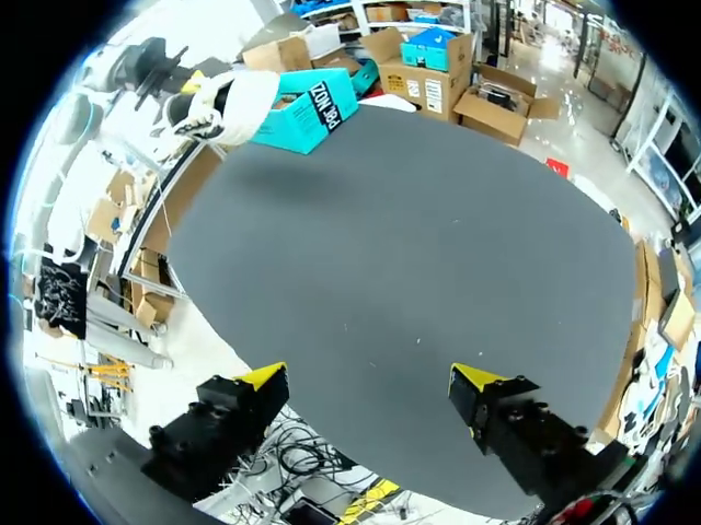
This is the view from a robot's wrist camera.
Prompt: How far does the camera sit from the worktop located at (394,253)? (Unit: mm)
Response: It's 368 millimeters away.

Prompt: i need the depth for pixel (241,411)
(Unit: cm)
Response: 6.1 centimeters or so.

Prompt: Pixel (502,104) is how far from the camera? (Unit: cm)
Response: It's roughly 101.6 centimeters from the lens.

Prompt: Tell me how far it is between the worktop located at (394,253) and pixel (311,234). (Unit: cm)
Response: Roughly 15.8 centimeters in a straight line.

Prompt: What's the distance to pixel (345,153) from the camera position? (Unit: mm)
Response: That's 465 millimeters.

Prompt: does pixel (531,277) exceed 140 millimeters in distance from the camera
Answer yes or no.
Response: Yes

